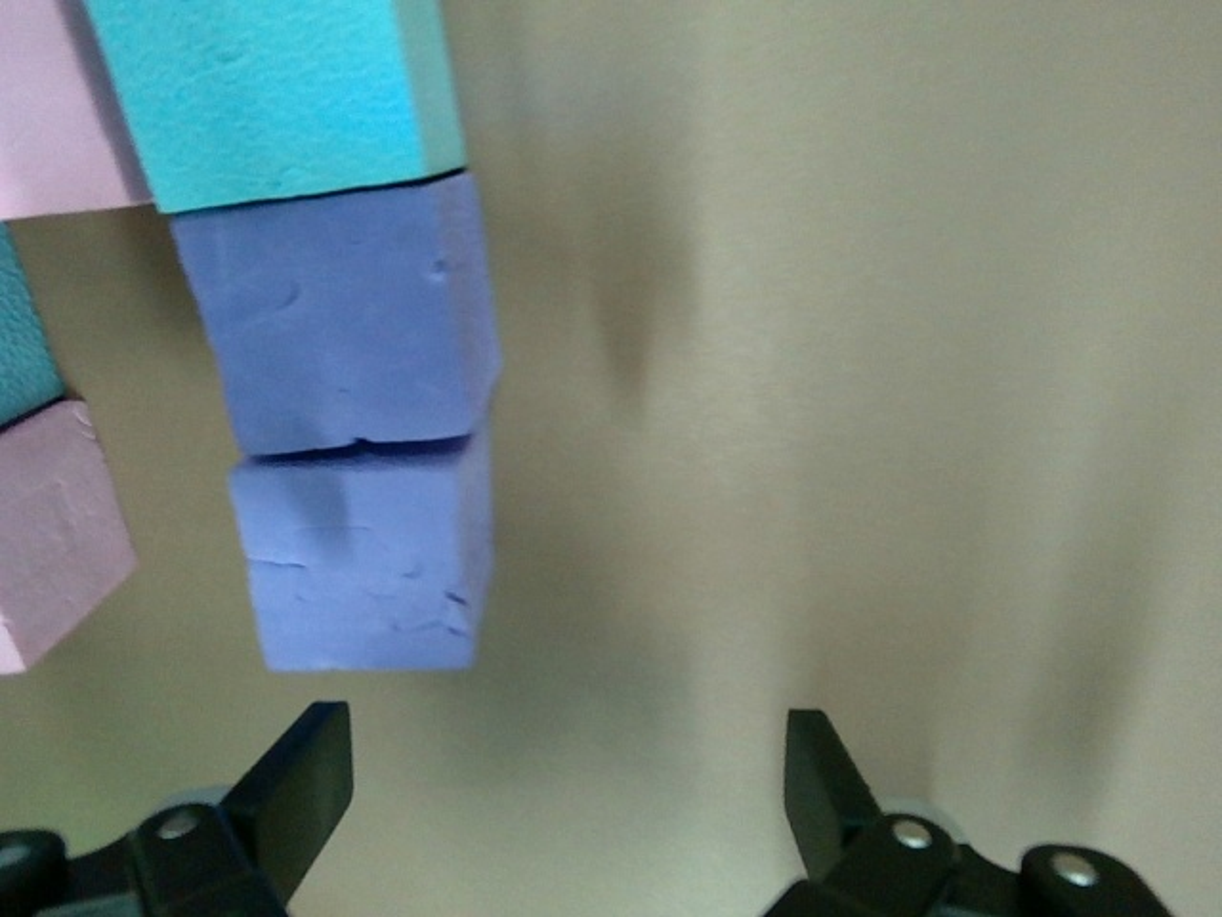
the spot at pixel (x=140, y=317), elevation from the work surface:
0.0 cm
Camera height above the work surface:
22.6 cm
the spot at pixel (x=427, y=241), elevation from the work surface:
5.4 cm
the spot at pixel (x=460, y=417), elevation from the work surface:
5.4 cm
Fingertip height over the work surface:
10.1 cm
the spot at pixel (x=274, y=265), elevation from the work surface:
5.4 cm
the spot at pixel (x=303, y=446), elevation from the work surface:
5.5 cm
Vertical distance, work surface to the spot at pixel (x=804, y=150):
0.0 cm
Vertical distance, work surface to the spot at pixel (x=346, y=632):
5.7 cm
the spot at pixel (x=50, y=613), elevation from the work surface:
4.2 cm
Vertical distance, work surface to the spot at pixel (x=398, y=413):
5.5 cm
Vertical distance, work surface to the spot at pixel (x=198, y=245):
5.3 cm
